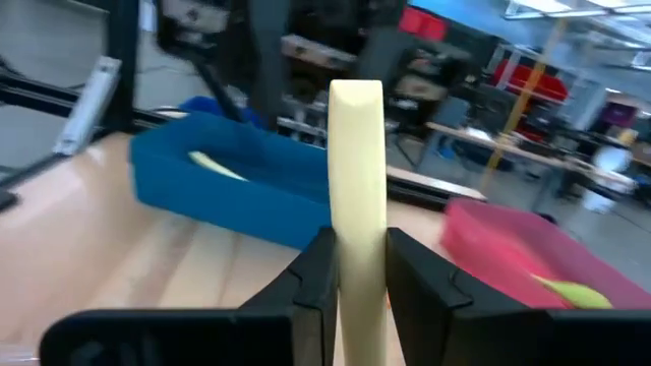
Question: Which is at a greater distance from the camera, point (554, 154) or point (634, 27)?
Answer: point (634, 27)

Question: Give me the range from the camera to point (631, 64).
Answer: 400 centimetres

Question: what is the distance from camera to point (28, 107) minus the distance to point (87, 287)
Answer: 24 centimetres

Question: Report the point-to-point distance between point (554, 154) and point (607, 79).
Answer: 277 centimetres

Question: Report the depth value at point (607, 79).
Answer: 410 centimetres

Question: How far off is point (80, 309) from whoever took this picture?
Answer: 24 centimetres

